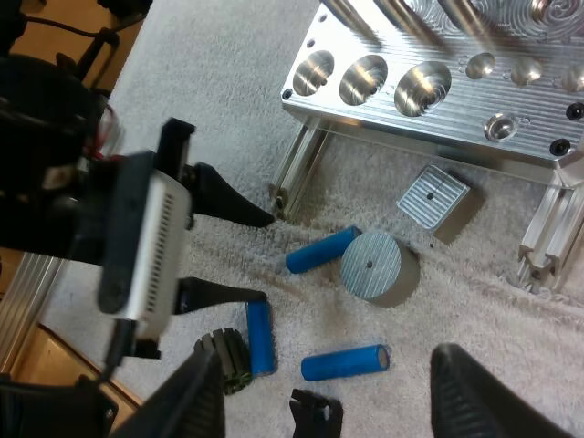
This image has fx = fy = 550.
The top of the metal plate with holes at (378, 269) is 29 millimeters above the tabletop.
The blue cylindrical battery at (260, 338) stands 16 millimeters high.
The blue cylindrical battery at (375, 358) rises 16 millimeters from the tabletop.
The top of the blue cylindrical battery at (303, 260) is 16 millimeters above the tabletop.
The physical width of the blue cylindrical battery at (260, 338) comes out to 19 millimeters.
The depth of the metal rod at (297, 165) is 468 millimeters.
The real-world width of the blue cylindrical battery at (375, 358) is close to 17 millimeters.
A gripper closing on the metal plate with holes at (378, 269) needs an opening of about 55 millimeters.
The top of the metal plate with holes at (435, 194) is 29 millimeters above the tabletop.
